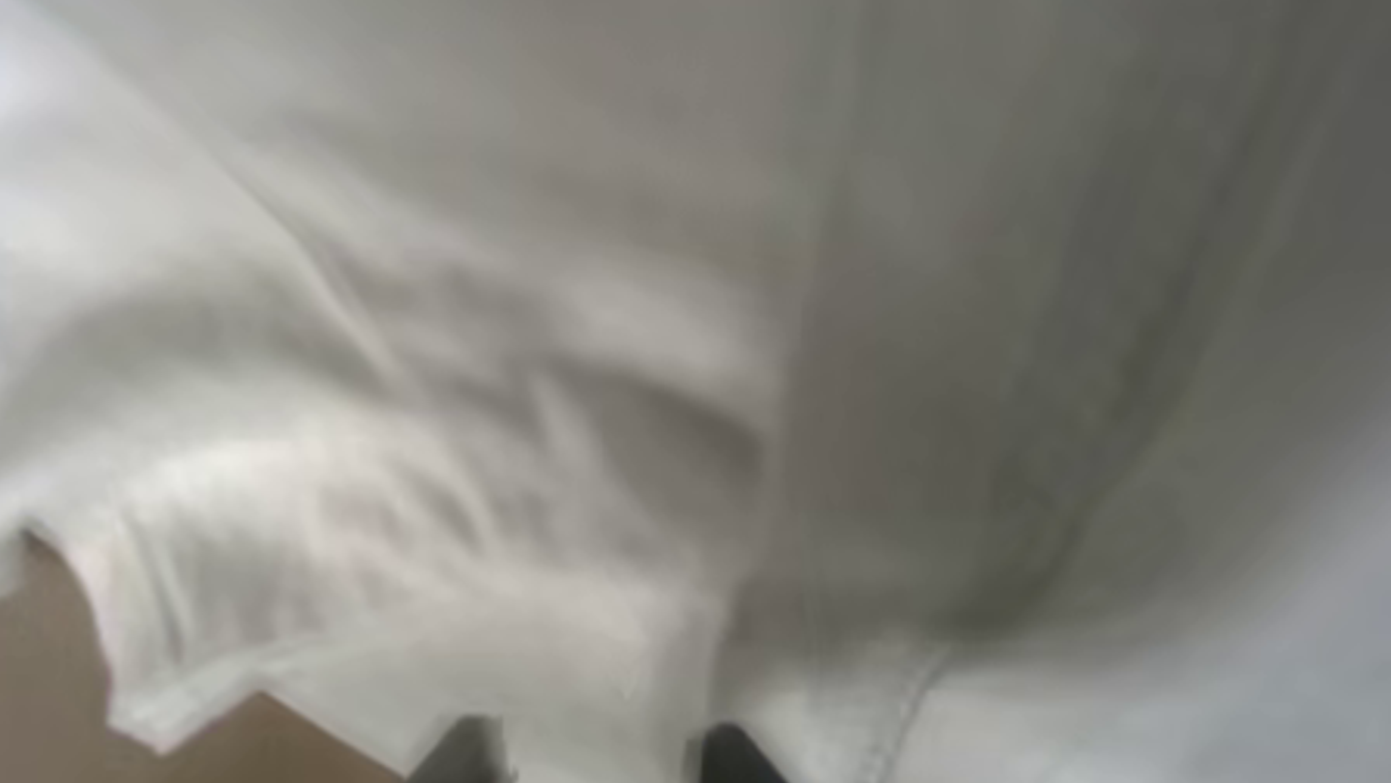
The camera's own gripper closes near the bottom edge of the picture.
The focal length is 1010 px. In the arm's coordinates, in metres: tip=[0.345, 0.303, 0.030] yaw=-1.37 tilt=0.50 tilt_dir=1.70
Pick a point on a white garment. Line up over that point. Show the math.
White garment: at (647, 290)
Going straight down, the gripper lands at: (716, 606)
Gap right in the image ≈ -0.011 m
Gap up in the image ≈ 0.038 m
Image right, in the arm's axes = (cos(yaw), sin(yaw)) = (cos(-1.37), sin(-1.37)) = (0.199, -0.980)
Image up, in the arm's axes = (-sin(yaw), cos(yaw)) = (0.980, 0.199)
Move = gap right * image right + gap up * image up = -0.011 * (0.199, -0.980) + 0.038 * (0.980, 0.199) = (0.035, 0.018) m
Target = tip + move = (0.345, 0.303) + (0.035, 0.018) = (0.380, 0.321) m
Length of the move = sqrt(0.035^2 + 0.018^2) = 0.039 m
Already lined up (within 0.02 m)? 0.039 >= 0.02, so no
